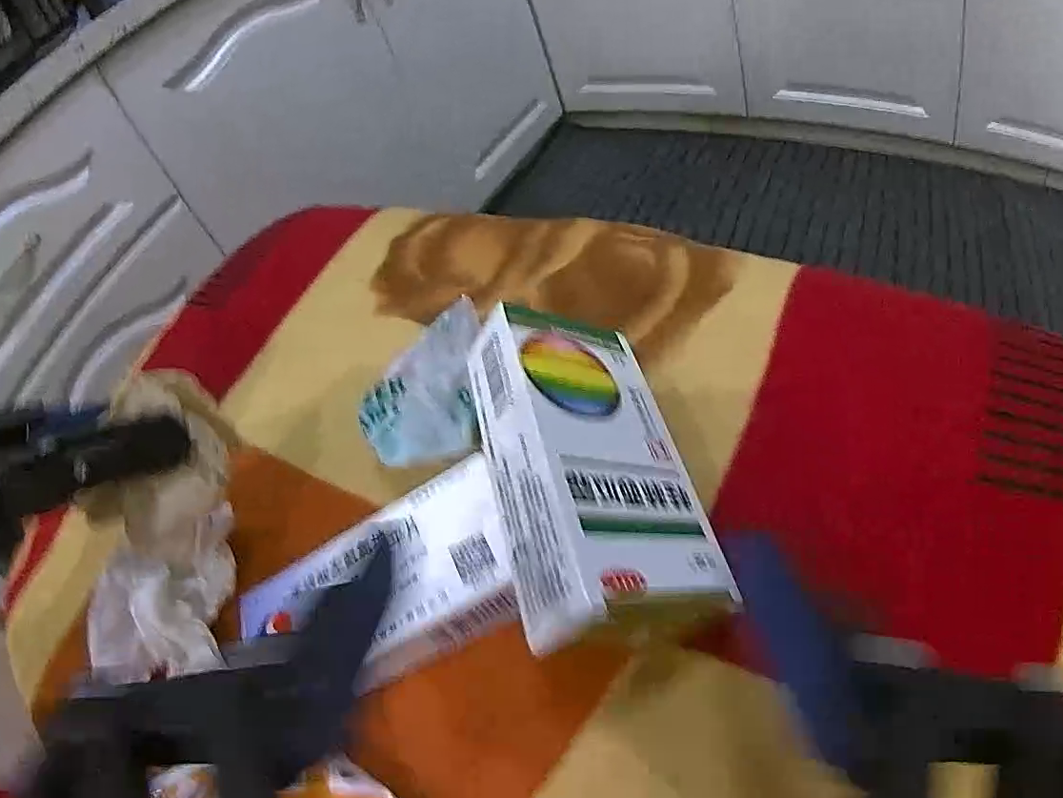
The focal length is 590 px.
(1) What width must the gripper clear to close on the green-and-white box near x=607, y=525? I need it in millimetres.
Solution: I'd say 52 mm.
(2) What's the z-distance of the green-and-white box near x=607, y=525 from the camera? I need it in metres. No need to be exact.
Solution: Depth: 0.14 m.
